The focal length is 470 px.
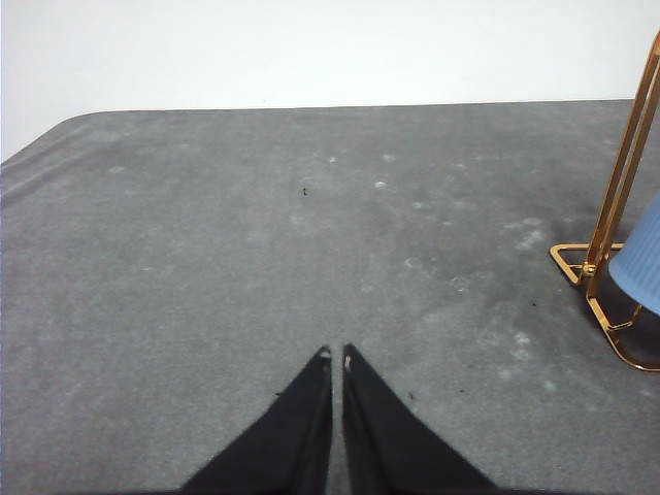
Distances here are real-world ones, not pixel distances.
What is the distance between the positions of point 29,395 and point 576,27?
2.473 feet

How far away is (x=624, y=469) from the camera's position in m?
0.22

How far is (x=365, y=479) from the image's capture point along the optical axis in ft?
0.29

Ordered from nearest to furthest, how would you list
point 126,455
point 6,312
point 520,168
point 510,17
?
point 126,455 < point 6,312 < point 520,168 < point 510,17

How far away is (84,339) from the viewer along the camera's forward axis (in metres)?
0.30

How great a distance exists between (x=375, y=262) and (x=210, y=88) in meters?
0.46

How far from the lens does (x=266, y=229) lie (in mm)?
408

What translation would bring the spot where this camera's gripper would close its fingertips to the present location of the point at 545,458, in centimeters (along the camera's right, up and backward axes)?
(9.8, -7.1, -10.2)

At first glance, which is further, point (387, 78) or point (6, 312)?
point (387, 78)

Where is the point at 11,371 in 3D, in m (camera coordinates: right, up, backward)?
(-0.193, -0.073, -0.277)

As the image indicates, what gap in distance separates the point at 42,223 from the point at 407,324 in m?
0.34

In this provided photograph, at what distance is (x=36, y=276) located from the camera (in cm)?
35.7

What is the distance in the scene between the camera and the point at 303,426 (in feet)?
0.27

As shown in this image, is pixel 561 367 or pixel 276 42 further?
pixel 276 42

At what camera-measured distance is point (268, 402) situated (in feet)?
0.84

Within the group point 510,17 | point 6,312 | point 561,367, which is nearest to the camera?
point 561,367

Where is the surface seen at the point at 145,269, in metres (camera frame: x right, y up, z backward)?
(-0.148, -0.017, -0.362)

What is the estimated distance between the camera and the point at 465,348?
11.26 inches

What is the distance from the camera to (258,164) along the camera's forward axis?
528 millimetres

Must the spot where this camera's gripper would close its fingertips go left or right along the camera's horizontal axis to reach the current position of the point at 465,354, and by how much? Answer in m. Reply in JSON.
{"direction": "right", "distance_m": 0.076}

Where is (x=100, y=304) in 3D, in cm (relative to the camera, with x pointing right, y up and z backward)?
(-16.5, -3.9, -32.7)

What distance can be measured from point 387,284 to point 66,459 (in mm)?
216

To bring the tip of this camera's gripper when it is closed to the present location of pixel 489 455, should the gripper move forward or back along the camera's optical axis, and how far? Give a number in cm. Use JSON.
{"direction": "forward", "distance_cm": 10.4}

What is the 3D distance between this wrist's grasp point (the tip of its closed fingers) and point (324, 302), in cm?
20.1

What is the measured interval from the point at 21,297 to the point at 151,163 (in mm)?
241

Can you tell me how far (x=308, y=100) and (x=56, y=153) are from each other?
0.34 meters

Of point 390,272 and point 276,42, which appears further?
point 276,42
